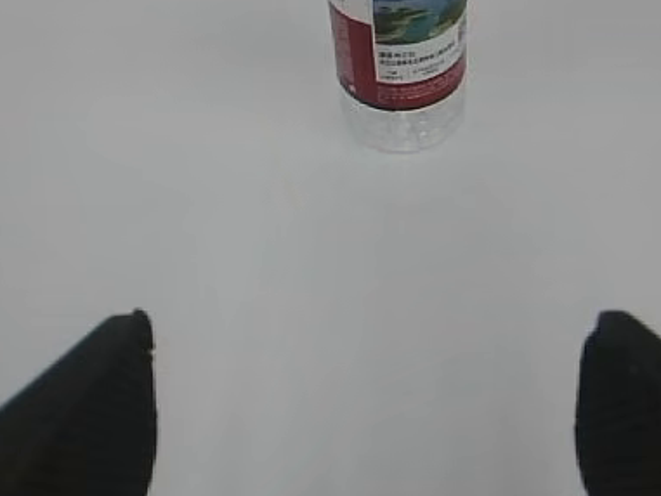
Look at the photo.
Q1. Between pixel (13, 460) and pixel (247, 335), how much farther out is the latter, in millimeters? Use a full sentence.
A1. The range offset of pixel (247, 335) beyond pixel (13, 460) is 289 millimeters.

Q2. How far back from the lens is pixel (647, 399), in millimeters? Use a full sentence.
A2. The depth of pixel (647, 399) is 96 millimeters.

Q3. For this image, determine the depth of pixel (151, 184). [millimeters] Use a full sentence.
A3. The image puts pixel (151, 184) at a depth of 423 millimeters.

